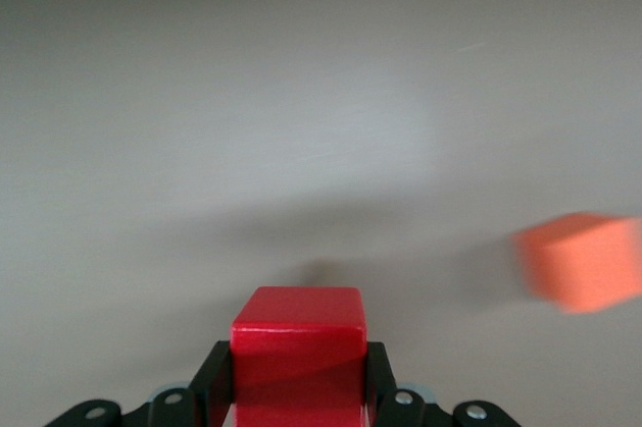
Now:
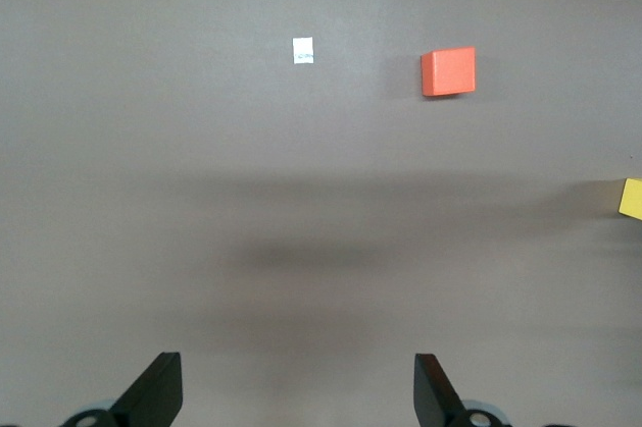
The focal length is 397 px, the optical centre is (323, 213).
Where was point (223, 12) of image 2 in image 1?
[185, 256]
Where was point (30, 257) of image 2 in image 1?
out of view
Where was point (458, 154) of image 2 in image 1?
[629, 370]
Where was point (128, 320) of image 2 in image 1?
out of view
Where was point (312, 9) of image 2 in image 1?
[329, 214]
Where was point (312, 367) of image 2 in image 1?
out of view
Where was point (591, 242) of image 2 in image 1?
out of view
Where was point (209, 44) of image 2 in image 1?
[175, 308]
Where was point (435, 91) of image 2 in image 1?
[585, 309]
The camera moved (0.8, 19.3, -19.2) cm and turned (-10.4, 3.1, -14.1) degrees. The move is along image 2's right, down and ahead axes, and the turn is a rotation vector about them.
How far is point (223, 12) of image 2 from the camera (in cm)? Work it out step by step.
Same point in image 1: (185, 256)
Lens distortion: small
With the camera's turn undone = (185, 256) rotated by (10.4, -3.1, 14.1) degrees = (162, 146)
Parallax in y = 146 - 12 = 134 px
Pixels from centre = 146 - 213 = -67 px
Depth = (focal length * move down - pixels from centre * move ahead) / parallax = (397 * 19.3 - (-67) * (-19.2)) / 134 = (7662.1 - 1286.4) / 134 = 6375.7 / 134 = 47.6 cm
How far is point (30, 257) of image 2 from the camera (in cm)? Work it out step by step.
Same point in image 1: out of view, so can't triangulate
Estimated depth ≈ 54.4 cm
